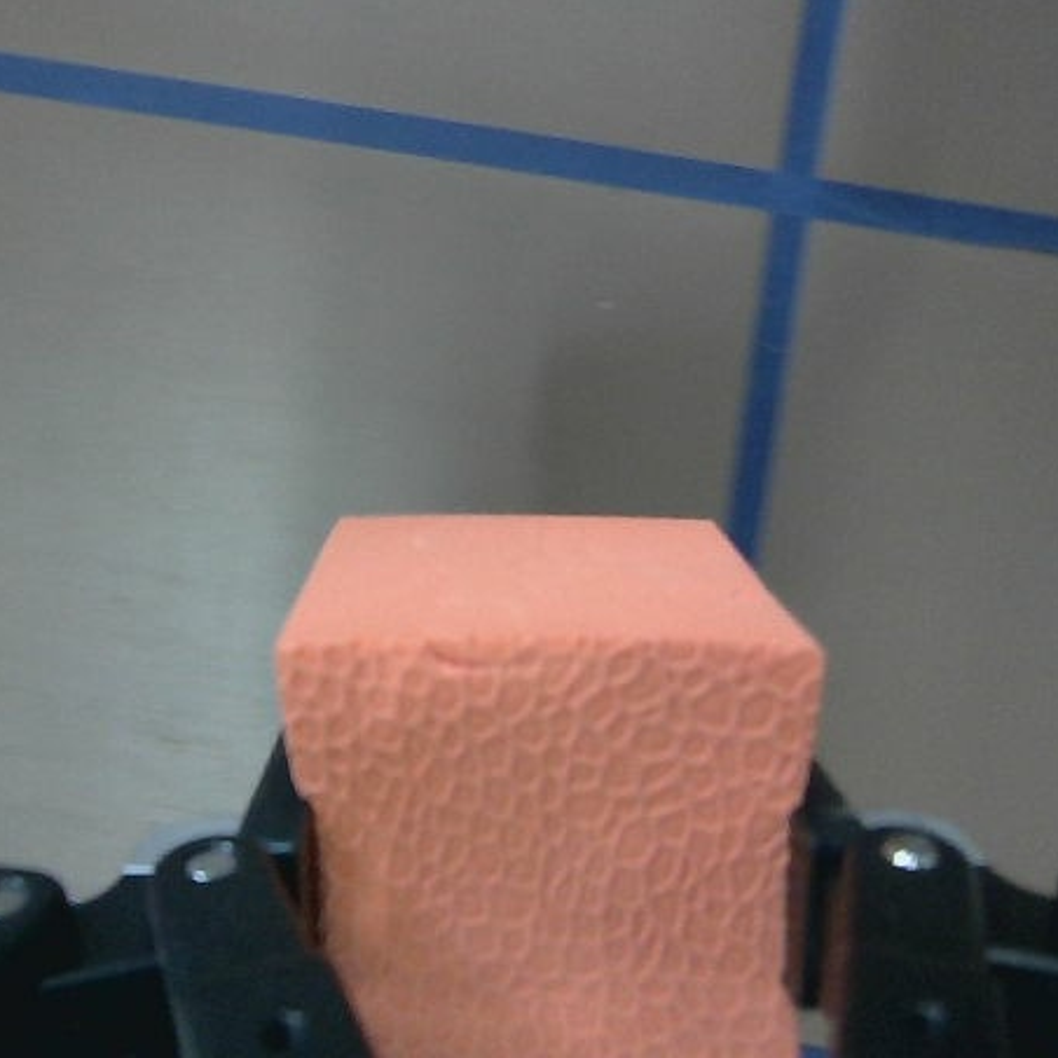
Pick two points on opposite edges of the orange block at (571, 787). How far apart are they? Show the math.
Physical size ~ 5.7 cm
Edge pixels: (298, 787), (801, 787)
Apparent size = 801 - 298 = 503 px
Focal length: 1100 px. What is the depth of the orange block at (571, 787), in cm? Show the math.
Depth = focal length * physical size / apparent size = 1100 * 5.7 / 503 = 12.5 cm
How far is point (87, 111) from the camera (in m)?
0.286
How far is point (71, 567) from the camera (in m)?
0.310
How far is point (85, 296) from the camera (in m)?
0.295
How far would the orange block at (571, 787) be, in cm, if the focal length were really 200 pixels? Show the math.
Depth = focal length * physical size / apparent size = 200 * 5.7 / 503 = 2.3 cm
